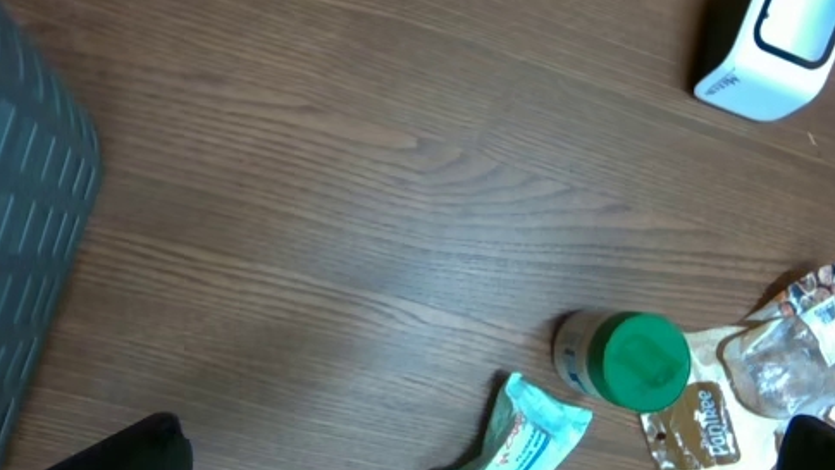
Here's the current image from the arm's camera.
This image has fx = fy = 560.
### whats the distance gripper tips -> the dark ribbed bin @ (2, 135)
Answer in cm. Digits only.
25.6

